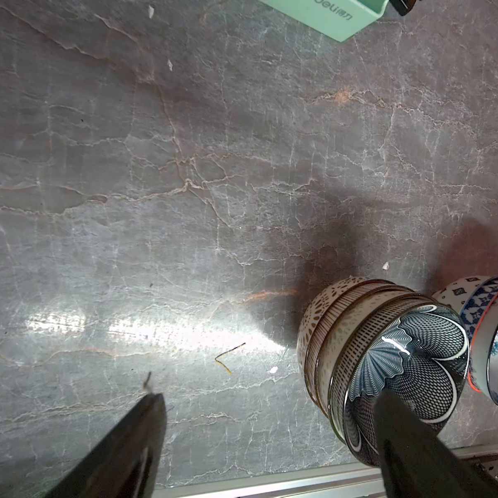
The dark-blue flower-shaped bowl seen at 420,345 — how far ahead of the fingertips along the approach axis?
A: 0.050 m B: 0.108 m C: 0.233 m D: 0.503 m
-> B
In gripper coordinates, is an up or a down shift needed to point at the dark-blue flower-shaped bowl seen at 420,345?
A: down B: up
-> A
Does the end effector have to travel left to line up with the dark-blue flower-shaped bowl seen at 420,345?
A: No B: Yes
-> A
